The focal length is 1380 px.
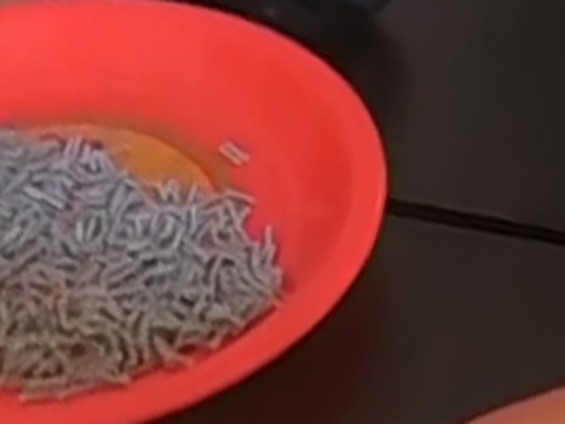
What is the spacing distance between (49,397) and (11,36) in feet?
0.560

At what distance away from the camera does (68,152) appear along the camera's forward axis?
50.0cm

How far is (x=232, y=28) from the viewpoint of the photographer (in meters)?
0.523

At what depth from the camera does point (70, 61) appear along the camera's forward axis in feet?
1.738

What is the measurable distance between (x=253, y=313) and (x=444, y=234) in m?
0.091

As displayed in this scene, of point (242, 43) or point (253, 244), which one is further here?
point (242, 43)

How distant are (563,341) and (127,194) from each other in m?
0.163

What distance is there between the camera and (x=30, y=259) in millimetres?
453

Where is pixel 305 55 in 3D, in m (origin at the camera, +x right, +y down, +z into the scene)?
(0.008, -0.057, 0.502)

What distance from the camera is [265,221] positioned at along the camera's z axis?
0.471 meters

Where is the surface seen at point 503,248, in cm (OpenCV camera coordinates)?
(7.7, 1.3, 48.5)

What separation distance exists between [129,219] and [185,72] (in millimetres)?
78

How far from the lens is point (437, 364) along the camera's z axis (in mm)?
504

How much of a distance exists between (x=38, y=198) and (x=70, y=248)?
0.031 m

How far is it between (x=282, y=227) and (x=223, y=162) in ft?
0.148

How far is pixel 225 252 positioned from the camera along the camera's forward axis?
457 millimetres

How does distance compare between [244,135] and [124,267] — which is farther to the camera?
[244,135]

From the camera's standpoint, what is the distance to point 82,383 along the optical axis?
414mm

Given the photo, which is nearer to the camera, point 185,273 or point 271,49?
point 185,273

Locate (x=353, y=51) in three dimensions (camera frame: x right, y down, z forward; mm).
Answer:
(33, -74, 638)

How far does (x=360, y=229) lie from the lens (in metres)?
0.436
